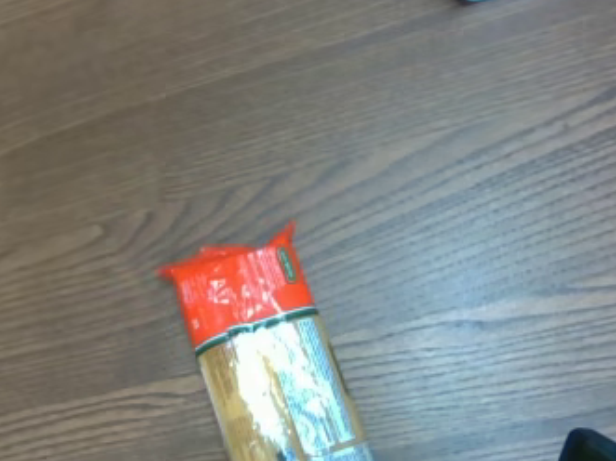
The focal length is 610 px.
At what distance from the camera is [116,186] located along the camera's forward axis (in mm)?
444

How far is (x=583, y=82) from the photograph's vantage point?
0.431 metres

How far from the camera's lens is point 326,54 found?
1.505ft

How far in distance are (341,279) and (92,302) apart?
17.8 centimetres

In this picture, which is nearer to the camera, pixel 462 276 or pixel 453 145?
pixel 462 276

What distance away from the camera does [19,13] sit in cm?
50.5

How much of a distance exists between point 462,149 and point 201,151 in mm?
183

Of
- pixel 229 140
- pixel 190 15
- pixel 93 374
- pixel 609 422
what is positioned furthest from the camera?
pixel 190 15

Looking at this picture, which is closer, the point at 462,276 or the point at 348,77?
the point at 462,276

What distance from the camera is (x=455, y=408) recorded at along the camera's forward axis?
375 mm

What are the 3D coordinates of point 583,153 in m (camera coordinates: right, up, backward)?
(0.175, 0.049, -0.416)

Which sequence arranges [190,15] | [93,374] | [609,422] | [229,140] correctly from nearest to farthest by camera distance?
[609,422] → [93,374] → [229,140] → [190,15]

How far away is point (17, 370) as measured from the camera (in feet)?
1.339

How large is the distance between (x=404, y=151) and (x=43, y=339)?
28.8cm

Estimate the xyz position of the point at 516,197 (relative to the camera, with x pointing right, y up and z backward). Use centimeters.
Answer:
(13.3, 2.1, -41.1)

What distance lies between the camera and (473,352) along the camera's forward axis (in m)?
0.384

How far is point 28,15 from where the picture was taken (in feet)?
1.650

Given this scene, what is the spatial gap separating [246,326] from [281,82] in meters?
0.192

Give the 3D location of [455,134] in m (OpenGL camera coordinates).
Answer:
(0.098, 0.065, -0.429)

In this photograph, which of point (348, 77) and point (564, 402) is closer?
point (564, 402)

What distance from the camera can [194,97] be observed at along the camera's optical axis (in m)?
0.460

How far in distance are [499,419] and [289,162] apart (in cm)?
21.4

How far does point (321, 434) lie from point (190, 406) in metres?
0.096
